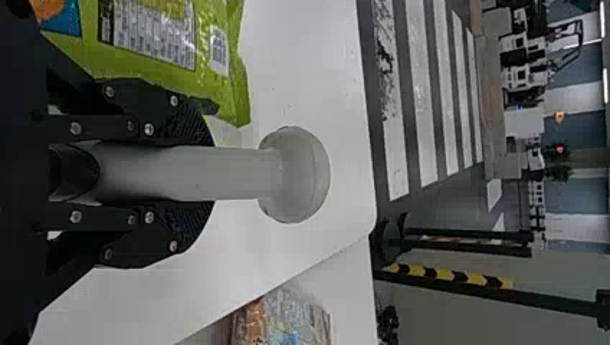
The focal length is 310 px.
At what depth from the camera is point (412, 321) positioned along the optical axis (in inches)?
87.82

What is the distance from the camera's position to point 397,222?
253.8 centimetres

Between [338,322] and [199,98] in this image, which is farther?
[338,322]

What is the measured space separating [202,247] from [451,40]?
471.5cm

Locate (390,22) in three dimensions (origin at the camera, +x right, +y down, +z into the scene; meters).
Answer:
(0.672, -1.244, 2.592)

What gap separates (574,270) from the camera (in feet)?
6.557

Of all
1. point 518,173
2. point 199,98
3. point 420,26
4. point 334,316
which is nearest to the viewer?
point 199,98

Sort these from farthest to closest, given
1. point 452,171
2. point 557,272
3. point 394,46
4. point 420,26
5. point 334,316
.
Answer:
point 452,171 → point 420,26 → point 394,46 → point 557,272 → point 334,316

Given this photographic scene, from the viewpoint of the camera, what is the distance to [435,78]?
3.532 metres

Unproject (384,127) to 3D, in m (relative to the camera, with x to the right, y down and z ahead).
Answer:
(0.578, -0.340, 2.414)

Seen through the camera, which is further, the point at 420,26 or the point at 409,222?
the point at 420,26

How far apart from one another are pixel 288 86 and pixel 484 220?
5986mm

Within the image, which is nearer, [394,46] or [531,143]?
[394,46]

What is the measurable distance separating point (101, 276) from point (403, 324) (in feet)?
7.983

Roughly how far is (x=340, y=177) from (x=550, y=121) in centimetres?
1462.9

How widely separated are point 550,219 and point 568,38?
6539 mm

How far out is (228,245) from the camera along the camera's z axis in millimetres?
324

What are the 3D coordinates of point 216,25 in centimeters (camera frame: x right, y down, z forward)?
(-7.9, -12.4, 26.4)

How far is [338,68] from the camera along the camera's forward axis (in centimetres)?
50.1

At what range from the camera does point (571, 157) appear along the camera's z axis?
11.522 m

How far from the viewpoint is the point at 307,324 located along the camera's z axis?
41.2 centimetres

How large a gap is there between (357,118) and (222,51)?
317 millimetres

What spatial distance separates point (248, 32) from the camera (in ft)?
1.171
